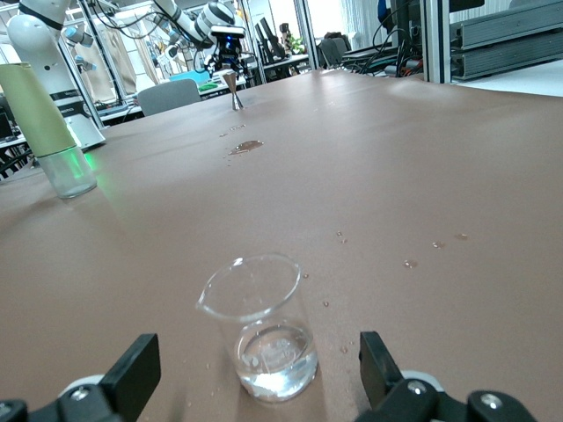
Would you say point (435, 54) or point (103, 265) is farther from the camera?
point (435, 54)

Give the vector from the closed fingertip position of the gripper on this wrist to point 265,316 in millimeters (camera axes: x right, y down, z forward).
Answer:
(1, -4, 17)

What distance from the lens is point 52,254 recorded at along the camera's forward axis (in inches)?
16.23

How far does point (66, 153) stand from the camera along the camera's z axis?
0.61 metres

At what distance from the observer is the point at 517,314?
0.604 ft

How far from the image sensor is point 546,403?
0.468 feet

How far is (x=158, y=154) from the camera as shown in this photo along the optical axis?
80.4 centimetres

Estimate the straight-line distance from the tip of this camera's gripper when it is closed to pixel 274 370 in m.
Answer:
0.02

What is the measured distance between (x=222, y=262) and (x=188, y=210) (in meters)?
0.15

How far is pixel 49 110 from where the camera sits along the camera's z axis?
582 mm

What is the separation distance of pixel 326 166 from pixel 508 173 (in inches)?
8.23

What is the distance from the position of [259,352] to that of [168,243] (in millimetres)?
220

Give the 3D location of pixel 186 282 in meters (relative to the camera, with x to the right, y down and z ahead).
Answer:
(-0.083, 0.060, 0.288)

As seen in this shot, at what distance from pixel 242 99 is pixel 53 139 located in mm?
906

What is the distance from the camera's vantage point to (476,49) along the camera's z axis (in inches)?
29.42

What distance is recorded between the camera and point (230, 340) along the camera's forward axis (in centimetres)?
19.3

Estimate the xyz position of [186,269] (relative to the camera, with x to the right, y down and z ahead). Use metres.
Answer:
(-0.087, 0.052, 0.307)

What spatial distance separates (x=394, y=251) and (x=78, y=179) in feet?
1.98

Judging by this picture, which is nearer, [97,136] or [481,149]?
[481,149]

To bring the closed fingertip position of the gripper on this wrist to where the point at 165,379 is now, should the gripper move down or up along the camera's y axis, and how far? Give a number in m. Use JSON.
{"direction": "down", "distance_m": 0.040}

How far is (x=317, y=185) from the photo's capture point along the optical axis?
409 mm

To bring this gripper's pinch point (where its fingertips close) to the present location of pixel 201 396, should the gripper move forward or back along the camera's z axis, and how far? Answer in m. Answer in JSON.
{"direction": "forward", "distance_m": 0.021}

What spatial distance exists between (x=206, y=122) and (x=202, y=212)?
0.72 meters

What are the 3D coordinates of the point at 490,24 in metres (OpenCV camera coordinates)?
(0.446, -0.407, 0.728)

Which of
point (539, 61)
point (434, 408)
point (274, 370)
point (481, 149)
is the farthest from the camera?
point (539, 61)

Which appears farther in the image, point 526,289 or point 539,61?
point 539,61

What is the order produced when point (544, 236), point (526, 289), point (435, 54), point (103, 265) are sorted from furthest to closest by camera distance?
1. point (435, 54)
2. point (103, 265)
3. point (544, 236)
4. point (526, 289)
